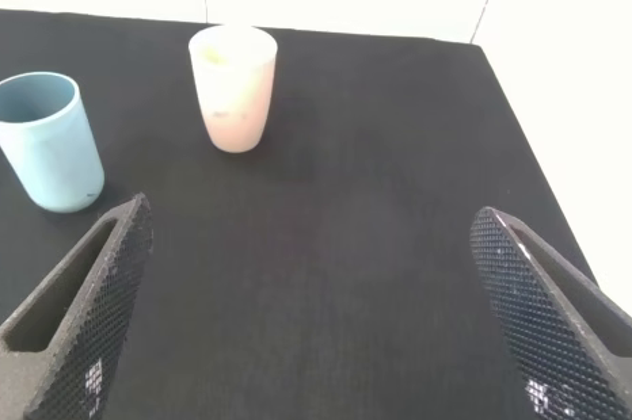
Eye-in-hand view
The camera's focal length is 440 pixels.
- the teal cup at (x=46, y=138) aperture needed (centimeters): 6.9
